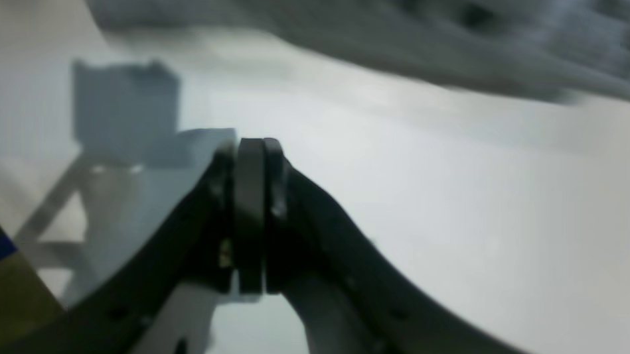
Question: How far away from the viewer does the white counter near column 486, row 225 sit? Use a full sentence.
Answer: The z-distance from the camera to the white counter near column 486, row 225 is 17.4 cm.

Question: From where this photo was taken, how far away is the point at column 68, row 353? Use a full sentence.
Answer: The picture puts the point at column 68, row 353 at a depth of 4.4 cm.

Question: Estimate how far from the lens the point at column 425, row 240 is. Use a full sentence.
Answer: Relative to the camera, the point at column 425, row 240 sits at a depth of 17.3 cm.

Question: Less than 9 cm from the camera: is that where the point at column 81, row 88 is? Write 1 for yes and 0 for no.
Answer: 0

